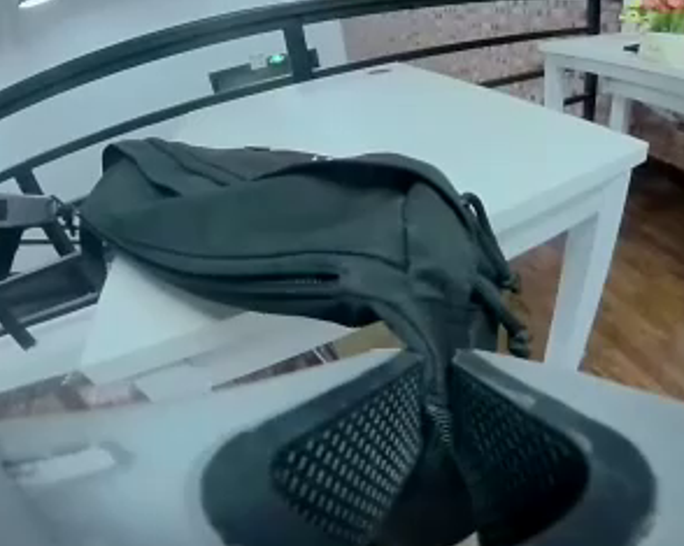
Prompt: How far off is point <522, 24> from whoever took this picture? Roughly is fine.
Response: 167 cm

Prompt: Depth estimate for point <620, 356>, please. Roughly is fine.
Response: 84 cm

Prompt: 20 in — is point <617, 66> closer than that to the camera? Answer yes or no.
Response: no

